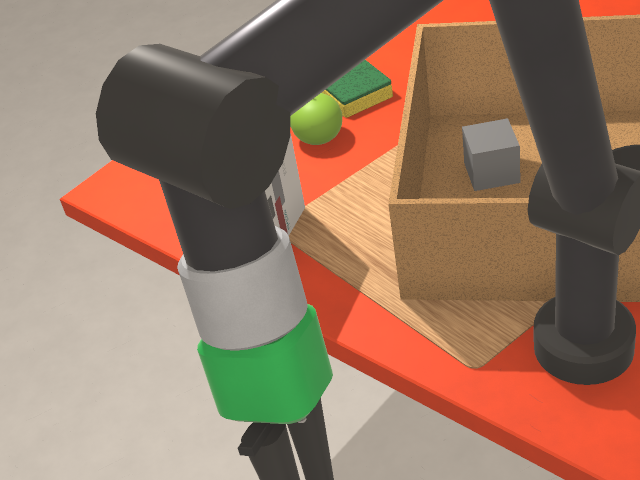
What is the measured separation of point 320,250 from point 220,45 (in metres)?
0.570

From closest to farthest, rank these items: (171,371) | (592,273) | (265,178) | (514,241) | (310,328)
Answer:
(265,178) < (310,328) < (592,273) < (514,241) < (171,371)

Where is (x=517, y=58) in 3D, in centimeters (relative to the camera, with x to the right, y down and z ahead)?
(12.1, -11.1, 64.5)

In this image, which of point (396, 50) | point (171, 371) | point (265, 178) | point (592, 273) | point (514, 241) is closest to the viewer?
point (265, 178)

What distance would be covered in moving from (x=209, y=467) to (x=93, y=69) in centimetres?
139.7

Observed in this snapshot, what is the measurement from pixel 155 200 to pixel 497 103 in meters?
0.400

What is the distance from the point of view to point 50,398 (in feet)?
6.436

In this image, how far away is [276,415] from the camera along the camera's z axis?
0.564m

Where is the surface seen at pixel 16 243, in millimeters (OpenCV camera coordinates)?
(-667, 8, 2318)

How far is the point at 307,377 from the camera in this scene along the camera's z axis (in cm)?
56.4

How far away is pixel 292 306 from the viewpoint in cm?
55.0

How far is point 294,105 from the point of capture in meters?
0.523

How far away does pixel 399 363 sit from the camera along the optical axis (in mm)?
950

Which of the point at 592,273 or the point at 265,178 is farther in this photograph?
the point at 592,273

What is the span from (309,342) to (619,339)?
0.414 m

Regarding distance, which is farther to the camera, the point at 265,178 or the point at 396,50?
the point at 396,50

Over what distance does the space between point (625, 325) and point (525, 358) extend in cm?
9.1

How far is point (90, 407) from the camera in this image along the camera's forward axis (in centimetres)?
193.1

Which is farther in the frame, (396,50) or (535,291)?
(396,50)

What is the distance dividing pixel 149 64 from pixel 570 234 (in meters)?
0.413

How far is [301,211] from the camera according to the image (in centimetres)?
112.0

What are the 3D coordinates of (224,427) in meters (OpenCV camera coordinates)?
(-0.168, 0.329, 1.852)

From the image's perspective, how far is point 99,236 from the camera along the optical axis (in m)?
2.295
